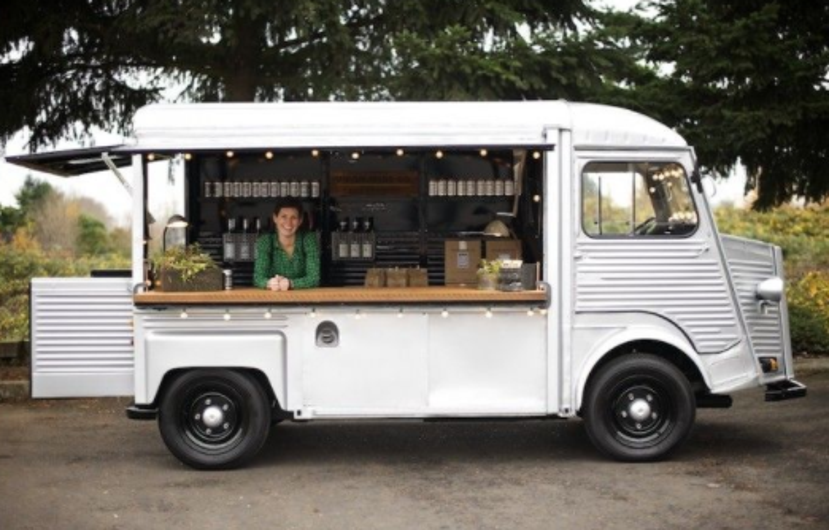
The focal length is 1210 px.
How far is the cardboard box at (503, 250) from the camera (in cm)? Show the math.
Edge pixels: (485, 248), (521, 248)
Physical size: about 32.5 cm
Size in the image = 521 - 485 = 36 px
Distance = focal length * physical size / size in the image = 1210 * 32.5 / 36 = 1092.4 cm
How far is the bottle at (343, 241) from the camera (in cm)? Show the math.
Edge pixels: (343, 218), (343, 259)
Physical size: about 37.9 cm
Size in the image = 259 - 218 = 41 px
Distance = focal length * physical size / size in the image = 1210 * 37.9 / 41 = 1118.5 cm
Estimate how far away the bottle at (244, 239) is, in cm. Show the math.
Edge pixels: (245, 216), (245, 261)
Physical size: about 41.5 cm
Size in the image = 261 - 216 = 45 px
Distance = focal length * physical size / size in the image = 1210 * 41.5 / 45 = 1115.9 cm
